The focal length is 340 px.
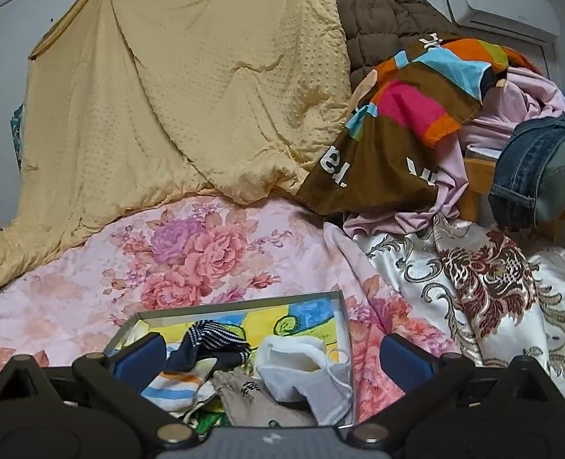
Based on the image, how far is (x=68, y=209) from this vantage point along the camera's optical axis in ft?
2.807

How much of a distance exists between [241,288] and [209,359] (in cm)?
26.1

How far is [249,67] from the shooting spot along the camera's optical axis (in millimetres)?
1021

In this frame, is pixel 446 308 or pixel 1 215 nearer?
pixel 446 308

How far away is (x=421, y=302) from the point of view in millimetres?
420

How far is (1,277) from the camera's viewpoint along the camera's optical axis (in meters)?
0.615

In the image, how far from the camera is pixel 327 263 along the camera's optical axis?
1.988 ft

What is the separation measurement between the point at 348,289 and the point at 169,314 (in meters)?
0.304

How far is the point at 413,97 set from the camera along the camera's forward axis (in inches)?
21.99

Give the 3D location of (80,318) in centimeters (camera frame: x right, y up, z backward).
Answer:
(-39.4, -16.7, -55.0)

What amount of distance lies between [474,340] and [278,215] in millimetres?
539

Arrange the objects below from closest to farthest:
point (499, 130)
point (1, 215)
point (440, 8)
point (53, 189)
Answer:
point (499, 130) → point (53, 189) → point (1, 215) → point (440, 8)

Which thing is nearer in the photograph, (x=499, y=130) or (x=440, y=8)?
(x=499, y=130)

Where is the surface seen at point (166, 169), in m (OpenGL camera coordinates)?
(-0.313, 0.167, -0.867)

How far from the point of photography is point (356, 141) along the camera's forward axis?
0.742 m

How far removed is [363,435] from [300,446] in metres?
0.012

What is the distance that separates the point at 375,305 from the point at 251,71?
886 millimetres

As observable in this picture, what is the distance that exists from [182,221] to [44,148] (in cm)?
71.9

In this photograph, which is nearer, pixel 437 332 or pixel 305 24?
pixel 437 332

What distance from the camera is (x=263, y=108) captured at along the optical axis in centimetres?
99.4

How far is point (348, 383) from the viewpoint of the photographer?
1.012 ft

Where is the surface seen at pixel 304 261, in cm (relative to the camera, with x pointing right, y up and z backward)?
(4.4, -6.3, -65.5)

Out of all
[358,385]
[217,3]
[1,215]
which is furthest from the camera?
[1,215]
